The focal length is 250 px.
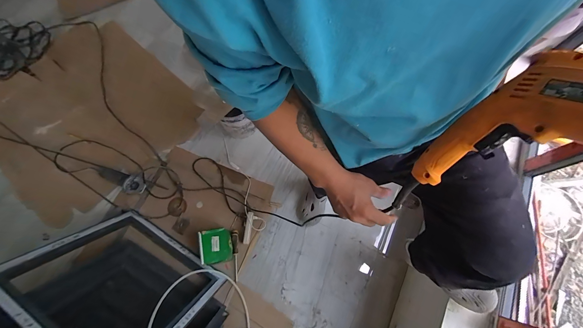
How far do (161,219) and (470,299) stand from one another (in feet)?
4.171

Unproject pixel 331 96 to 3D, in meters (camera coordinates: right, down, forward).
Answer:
(0.038, -0.064, 0.237)

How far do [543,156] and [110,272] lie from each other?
174.4cm

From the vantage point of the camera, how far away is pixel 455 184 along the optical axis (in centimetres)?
44.8

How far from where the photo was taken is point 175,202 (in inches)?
49.47

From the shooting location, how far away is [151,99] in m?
1.579

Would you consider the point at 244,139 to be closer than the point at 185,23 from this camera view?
No

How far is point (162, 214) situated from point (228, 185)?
348mm

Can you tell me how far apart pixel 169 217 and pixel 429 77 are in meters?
1.280

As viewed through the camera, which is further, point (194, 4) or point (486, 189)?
point (486, 189)

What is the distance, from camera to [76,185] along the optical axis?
1.441 metres

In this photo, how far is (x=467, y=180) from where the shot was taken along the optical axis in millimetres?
433

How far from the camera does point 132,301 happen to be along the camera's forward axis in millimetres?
1090

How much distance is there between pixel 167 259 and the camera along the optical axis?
4.060 ft

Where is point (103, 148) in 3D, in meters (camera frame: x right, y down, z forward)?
(-1.037, -0.088, 1.381)

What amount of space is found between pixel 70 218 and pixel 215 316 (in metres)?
1.021

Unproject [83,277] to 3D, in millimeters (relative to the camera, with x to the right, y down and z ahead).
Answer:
(-860, 467, 1033)

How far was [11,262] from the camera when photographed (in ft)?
2.676

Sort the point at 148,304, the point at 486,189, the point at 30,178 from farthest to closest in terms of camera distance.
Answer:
the point at 30,178, the point at 148,304, the point at 486,189

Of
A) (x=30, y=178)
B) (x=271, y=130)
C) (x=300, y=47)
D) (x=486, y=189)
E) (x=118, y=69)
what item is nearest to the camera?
(x=300, y=47)

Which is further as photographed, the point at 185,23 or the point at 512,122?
the point at 512,122

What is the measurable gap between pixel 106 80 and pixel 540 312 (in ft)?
11.520

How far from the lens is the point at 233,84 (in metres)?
0.275
